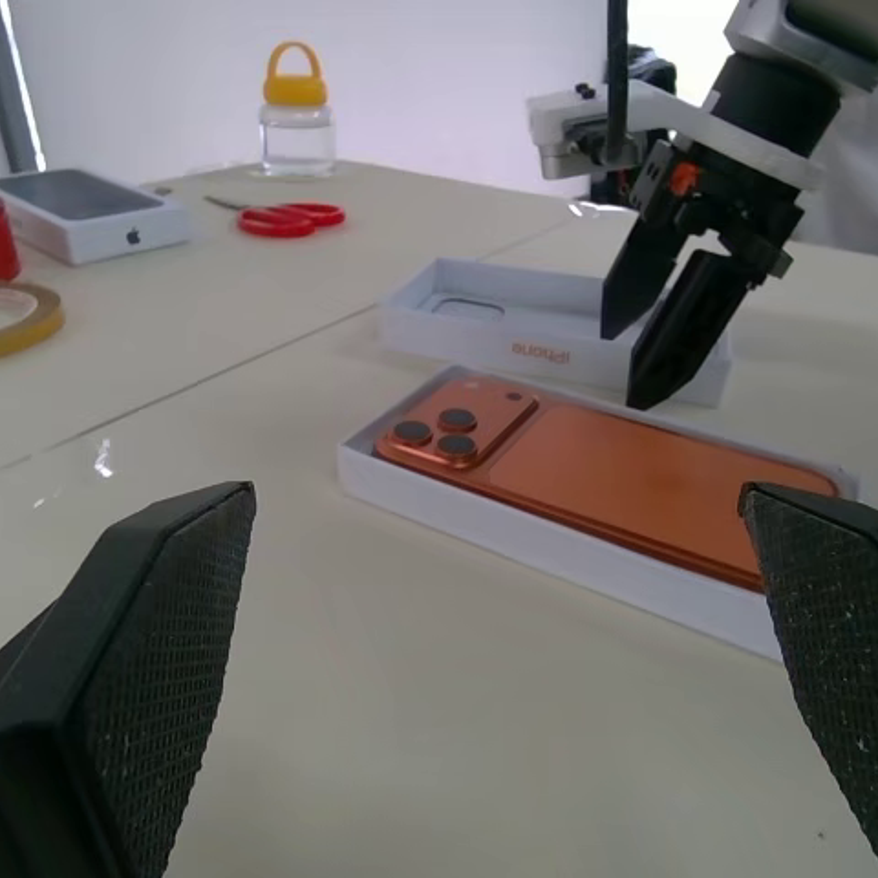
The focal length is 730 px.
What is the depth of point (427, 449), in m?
0.261
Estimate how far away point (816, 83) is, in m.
0.253
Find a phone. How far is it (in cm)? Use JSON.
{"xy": [648, 489], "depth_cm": 24.4}
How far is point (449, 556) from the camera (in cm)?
24.1
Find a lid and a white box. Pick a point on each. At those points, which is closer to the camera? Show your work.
Lid: pixel (288, 90), depth ≈ 69.8 cm
White box: pixel (730, 613), depth ≈ 20.6 cm
Compare the depths: 20.6 < 69.8
Answer: white box
